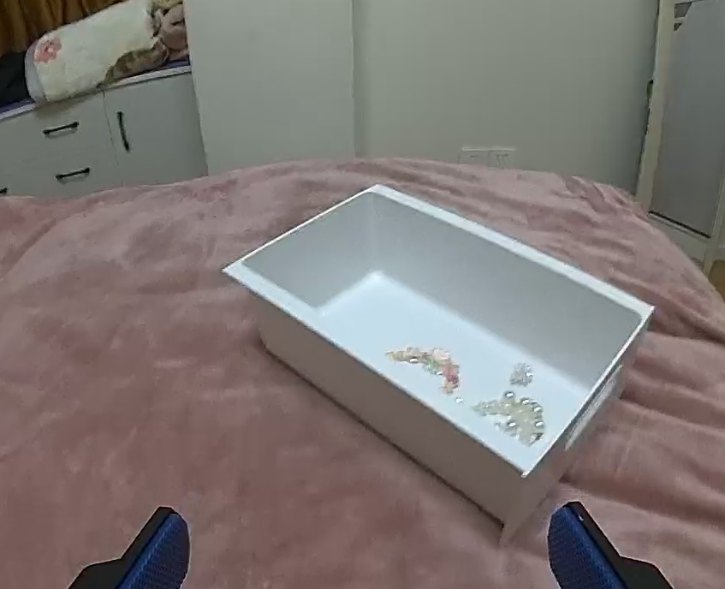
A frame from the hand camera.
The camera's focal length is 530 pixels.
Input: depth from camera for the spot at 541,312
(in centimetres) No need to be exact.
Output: About 42 cm
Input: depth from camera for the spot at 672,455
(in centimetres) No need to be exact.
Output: About 34 cm
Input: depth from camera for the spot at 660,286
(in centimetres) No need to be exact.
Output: About 48 cm
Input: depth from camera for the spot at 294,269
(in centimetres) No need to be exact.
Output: About 48 cm
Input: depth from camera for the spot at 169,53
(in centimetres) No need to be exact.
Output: About 141 cm
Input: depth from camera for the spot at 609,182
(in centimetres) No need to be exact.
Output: About 147 cm
